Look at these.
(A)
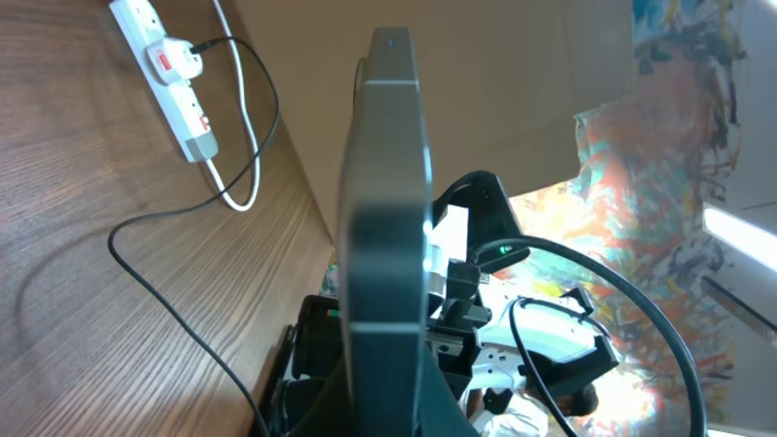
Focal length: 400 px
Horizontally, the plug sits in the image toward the left.
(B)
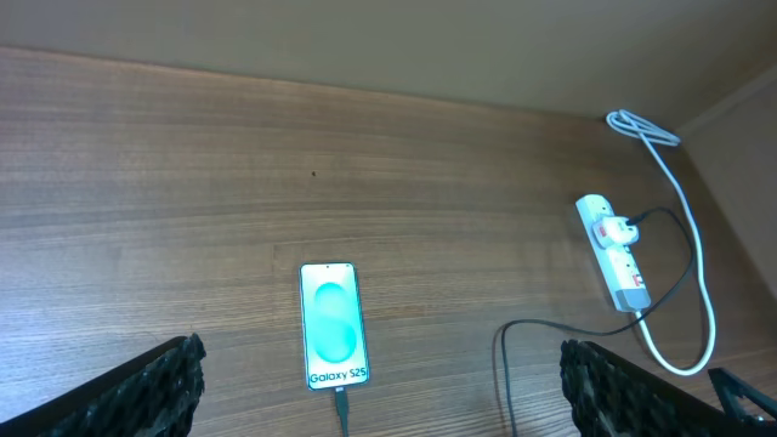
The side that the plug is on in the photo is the right.
